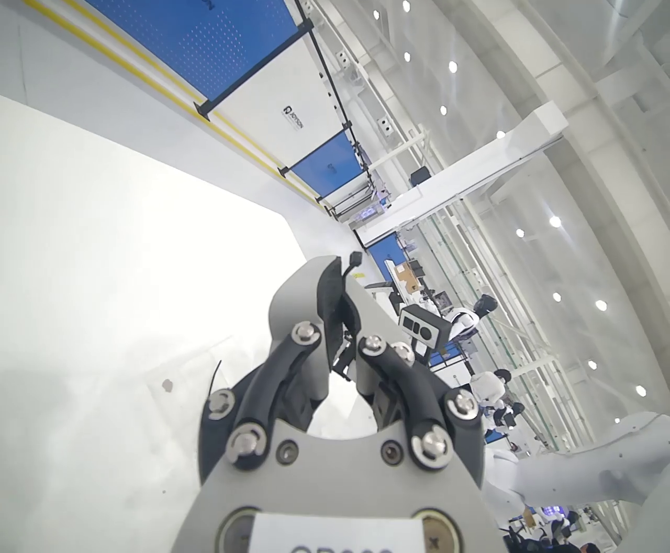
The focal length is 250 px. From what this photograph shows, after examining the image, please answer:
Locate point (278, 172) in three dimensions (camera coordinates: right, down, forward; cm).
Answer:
(-90.0, -147.6, 351.6)

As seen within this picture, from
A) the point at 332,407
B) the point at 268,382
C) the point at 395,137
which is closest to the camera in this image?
the point at 268,382

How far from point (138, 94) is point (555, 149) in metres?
5.040

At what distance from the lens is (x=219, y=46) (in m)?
1.695

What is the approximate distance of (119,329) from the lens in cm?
24.1

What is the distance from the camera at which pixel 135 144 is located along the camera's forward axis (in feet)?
4.261

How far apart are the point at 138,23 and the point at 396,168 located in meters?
5.049

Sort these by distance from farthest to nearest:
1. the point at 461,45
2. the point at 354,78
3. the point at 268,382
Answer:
the point at 354,78
the point at 461,45
the point at 268,382

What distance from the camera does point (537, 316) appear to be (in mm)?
5135

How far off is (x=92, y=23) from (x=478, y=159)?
4.655 metres

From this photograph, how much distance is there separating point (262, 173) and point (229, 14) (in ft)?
5.019

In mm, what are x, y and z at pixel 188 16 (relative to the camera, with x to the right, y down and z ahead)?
(-973, -1643, 1436)

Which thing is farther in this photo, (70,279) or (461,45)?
(461,45)

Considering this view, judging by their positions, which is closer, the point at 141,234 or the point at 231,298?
the point at 141,234

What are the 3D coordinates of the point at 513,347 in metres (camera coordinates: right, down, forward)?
(3.801, 1.592, 5.439)

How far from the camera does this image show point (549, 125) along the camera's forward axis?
10.182 ft

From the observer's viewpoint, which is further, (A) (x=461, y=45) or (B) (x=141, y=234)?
(A) (x=461, y=45)

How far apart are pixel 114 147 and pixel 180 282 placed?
0.214 meters

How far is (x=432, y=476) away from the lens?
0.176 feet

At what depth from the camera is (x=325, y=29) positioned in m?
4.432

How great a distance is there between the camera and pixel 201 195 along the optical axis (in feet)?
1.567

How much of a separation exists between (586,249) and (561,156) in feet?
5.058

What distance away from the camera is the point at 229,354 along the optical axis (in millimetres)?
354
